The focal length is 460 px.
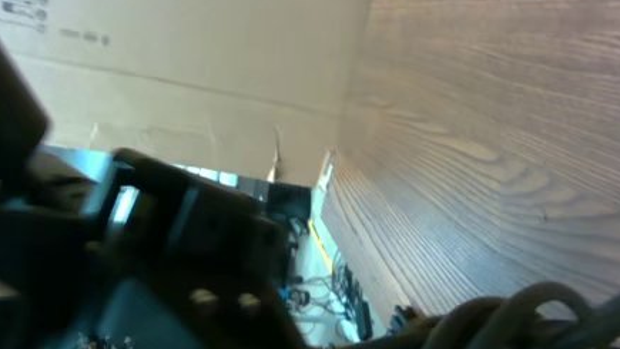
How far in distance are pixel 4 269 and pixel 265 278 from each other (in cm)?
8.1

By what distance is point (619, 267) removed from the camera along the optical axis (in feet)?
1.037

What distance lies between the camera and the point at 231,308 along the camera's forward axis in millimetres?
130

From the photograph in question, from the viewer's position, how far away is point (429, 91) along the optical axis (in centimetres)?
58.8

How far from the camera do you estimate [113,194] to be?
0.132 metres

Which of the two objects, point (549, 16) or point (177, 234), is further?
point (549, 16)

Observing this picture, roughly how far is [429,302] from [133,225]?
445 mm

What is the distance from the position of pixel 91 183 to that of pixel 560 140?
34.7 centimetres

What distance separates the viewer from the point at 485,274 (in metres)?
0.437

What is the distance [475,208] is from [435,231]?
0.073m

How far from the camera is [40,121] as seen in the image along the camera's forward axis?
172 millimetres

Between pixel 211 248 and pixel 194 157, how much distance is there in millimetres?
727

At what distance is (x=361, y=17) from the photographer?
842mm

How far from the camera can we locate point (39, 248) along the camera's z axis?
117 mm

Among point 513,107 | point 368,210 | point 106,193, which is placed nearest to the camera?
point 106,193

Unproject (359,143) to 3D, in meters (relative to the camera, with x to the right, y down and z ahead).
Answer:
(0.080, -0.051, 0.782)

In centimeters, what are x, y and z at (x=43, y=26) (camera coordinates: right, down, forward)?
(-42.6, -23.8, 71.2)

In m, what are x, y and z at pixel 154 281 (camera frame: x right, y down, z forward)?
(-0.041, 0.028, 0.117)

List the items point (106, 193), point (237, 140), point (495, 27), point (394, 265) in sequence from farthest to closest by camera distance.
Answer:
point (237, 140), point (394, 265), point (495, 27), point (106, 193)

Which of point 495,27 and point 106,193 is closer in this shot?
point 106,193

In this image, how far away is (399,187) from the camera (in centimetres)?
62.4

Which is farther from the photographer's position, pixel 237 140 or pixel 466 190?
pixel 237 140

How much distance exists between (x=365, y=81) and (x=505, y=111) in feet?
1.237
